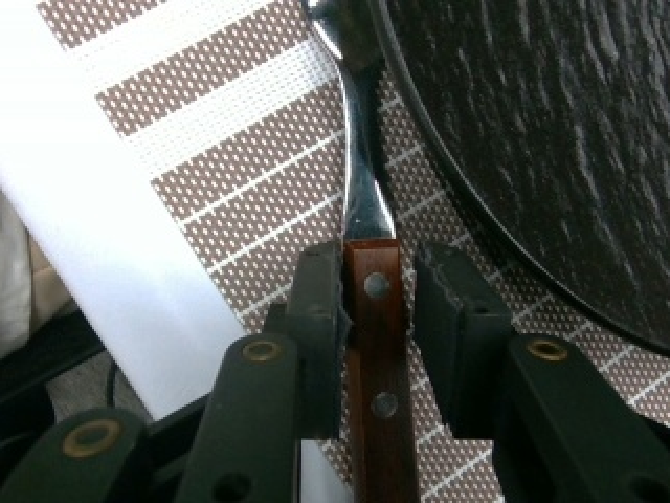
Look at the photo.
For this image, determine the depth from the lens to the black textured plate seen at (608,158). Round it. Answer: 0.10 meters.
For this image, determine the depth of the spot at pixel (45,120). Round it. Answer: 0.10 meters.
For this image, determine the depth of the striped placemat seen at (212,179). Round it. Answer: 0.11 meters.
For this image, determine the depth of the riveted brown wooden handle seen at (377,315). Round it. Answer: 0.09 meters.
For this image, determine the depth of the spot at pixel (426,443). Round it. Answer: 0.11 meters.
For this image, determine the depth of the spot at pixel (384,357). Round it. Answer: 0.09 meters.
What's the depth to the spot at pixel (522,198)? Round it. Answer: 0.09 meters.
